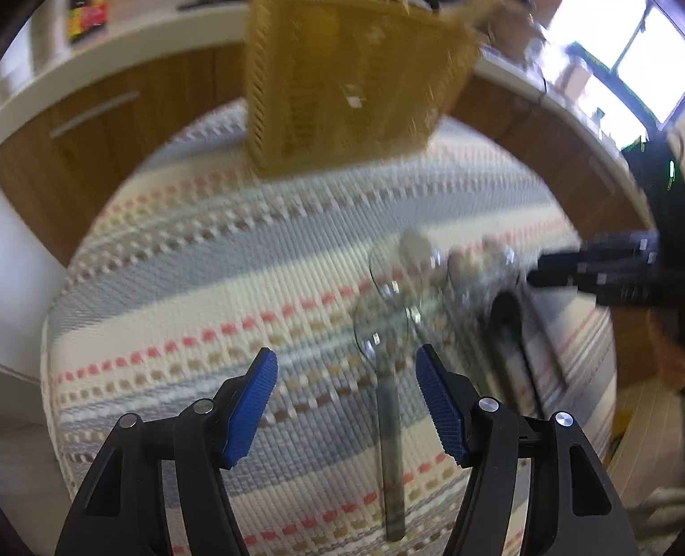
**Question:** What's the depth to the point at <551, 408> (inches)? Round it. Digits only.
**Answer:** 7

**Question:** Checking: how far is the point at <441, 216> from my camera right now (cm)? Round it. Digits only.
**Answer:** 23

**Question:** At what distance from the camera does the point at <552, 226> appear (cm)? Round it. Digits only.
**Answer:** 28

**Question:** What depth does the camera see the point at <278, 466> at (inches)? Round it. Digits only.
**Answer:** 5

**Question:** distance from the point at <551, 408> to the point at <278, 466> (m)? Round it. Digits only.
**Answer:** 0.23

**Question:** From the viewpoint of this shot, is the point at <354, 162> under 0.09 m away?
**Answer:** nope

